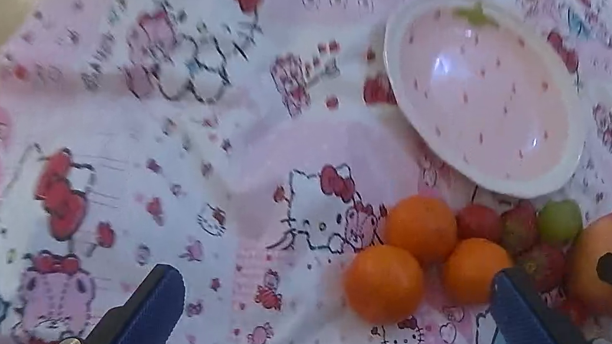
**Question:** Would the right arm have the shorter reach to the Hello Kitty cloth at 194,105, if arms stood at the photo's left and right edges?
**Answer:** No.

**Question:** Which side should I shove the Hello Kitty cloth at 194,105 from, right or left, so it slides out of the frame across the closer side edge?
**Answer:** Right.

